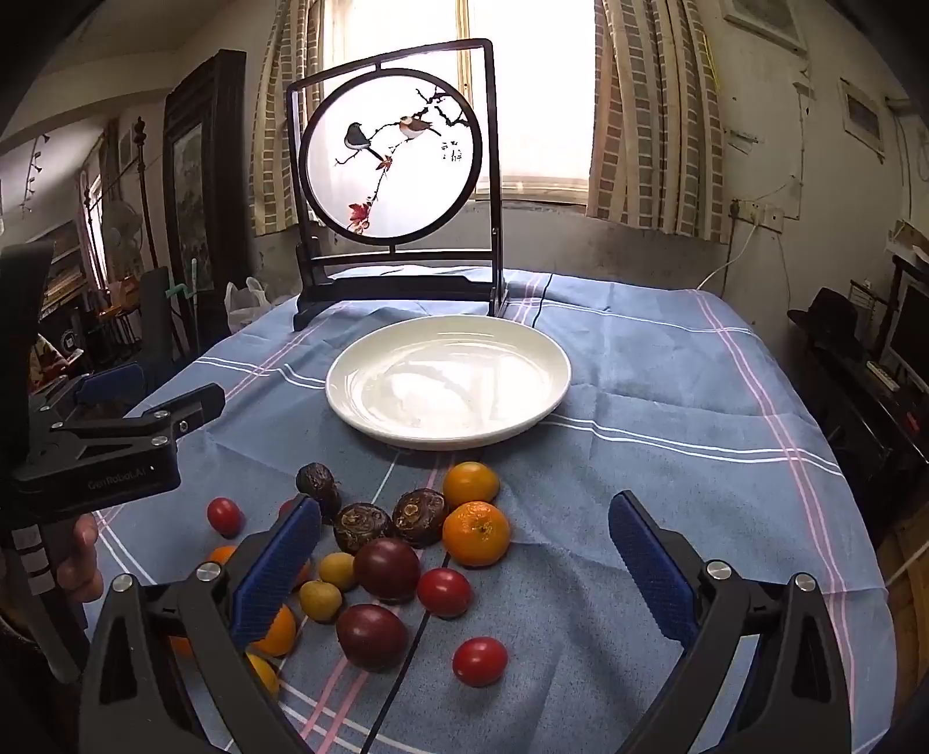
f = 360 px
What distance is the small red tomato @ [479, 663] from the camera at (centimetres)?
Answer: roughly 14.2 cm
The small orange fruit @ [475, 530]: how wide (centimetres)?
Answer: roughly 4.2 cm
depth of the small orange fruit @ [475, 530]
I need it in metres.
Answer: roughly 0.208 m
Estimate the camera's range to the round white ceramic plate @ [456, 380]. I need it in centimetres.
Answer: roughly 39.3 cm
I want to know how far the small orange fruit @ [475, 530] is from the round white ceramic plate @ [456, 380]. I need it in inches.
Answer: roughly 8.3 in
